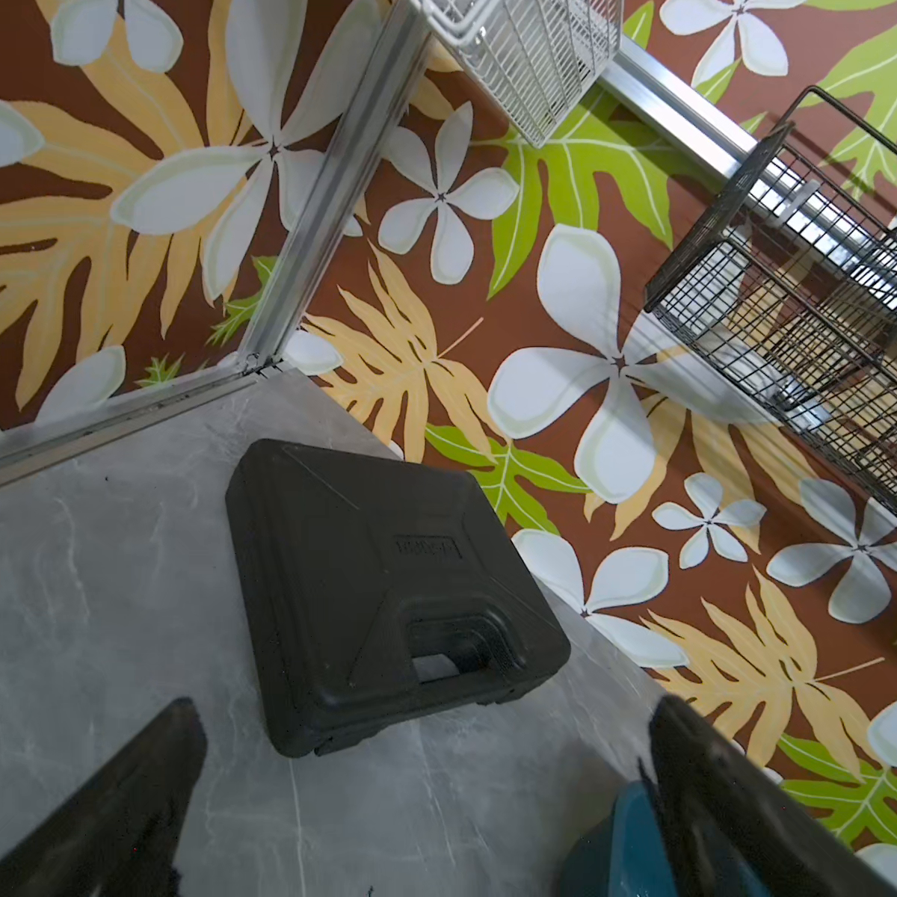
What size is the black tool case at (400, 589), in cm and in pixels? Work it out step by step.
True size: about 17.9 cm
Edges: (376, 458), (423, 714)
Size in the image = sqrt((423 - 376)^2 + (714 - 458)^2) = 260 px
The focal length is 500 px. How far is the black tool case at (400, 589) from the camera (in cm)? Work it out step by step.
Depth = focal length * true size / size in the image = 500 * 17.9 / 260 = 34.4 cm
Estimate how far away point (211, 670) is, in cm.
29.1
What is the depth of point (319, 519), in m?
0.328
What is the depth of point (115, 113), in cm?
28.2
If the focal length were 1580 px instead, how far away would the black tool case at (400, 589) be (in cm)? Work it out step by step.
Depth = focal length * true size / size in the image = 1580 * 17.9 / 260 = 108.8 cm
